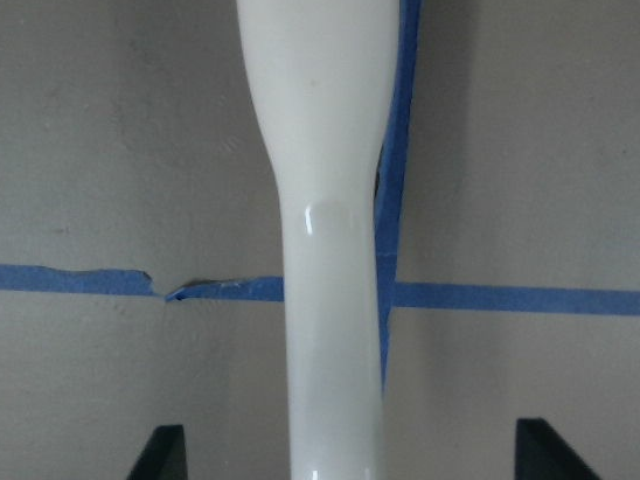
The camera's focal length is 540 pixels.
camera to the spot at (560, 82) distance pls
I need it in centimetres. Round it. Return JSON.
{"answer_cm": 18}

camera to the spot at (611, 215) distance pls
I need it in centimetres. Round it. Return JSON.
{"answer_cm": 19}

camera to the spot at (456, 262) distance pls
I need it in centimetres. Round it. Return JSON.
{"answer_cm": 20}

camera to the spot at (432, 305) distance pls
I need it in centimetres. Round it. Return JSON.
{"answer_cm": 20}

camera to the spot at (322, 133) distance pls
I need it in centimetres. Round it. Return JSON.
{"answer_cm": 13}

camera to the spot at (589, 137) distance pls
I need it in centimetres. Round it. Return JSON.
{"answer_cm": 19}

